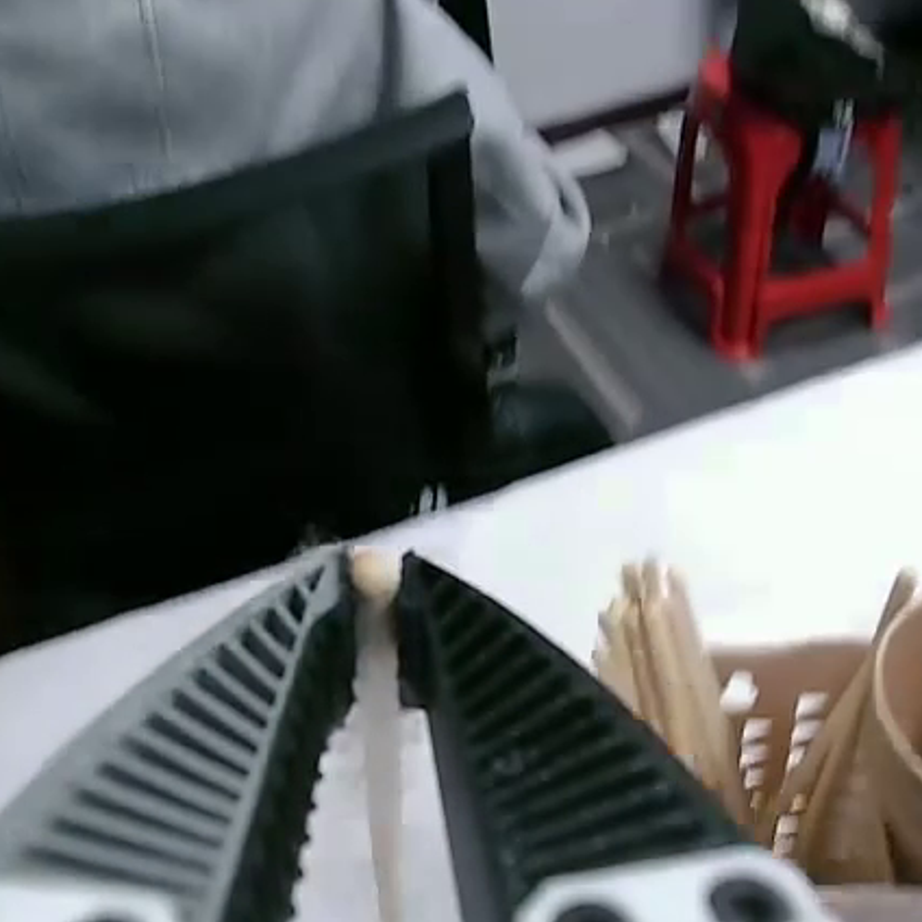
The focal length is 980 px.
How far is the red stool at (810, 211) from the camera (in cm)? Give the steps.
Actual size ≈ 37.2 cm
Opposite edges: (673, 201), (890, 218)
Size in pixels = √((890 - 673)² + (218 - 201)²) = 218 px
Depth = focal length · actual size / size in pixels = 980 · 37.2 / 218 = 167.2 cm
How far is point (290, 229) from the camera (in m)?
0.66
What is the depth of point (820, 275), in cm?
167.5
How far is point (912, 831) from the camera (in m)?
0.25
